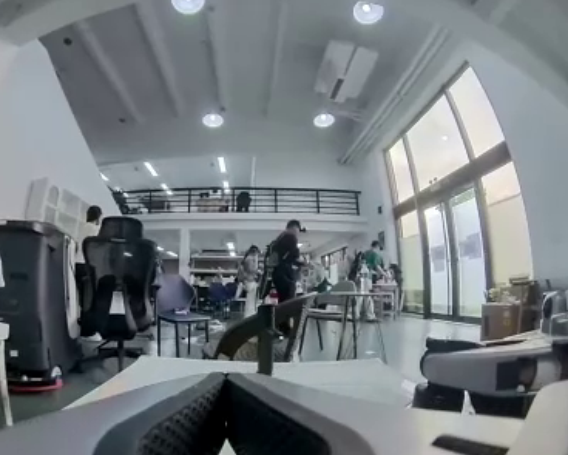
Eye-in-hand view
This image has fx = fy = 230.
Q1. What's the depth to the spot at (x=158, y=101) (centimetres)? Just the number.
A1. 590.7

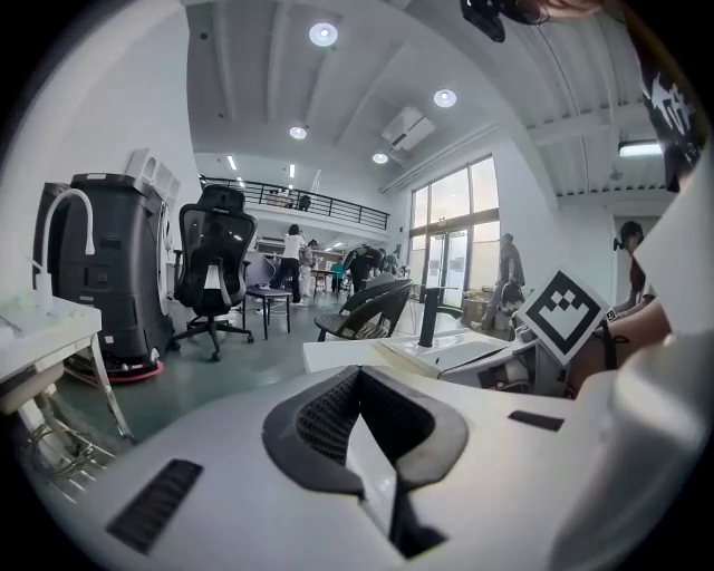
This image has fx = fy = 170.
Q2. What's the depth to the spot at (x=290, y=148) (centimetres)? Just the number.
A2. 490.2

